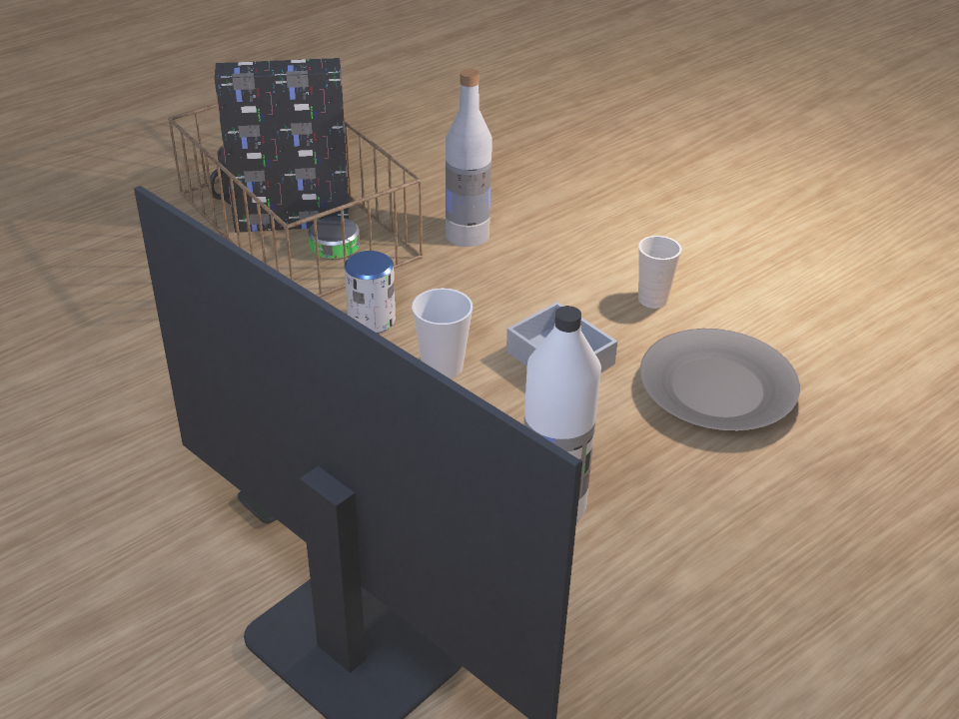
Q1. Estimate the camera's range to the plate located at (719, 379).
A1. ~6 ft

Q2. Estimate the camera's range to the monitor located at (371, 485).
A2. ~4 ft

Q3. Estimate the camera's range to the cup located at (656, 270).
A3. ~6 ft

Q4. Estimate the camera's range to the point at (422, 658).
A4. ~4 ft

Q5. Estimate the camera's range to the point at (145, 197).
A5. ~4 ft

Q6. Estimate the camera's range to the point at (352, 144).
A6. ~8 ft

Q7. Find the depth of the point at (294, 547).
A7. ~5 ft

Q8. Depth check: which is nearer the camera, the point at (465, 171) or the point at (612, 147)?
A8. the point at (465, 171)

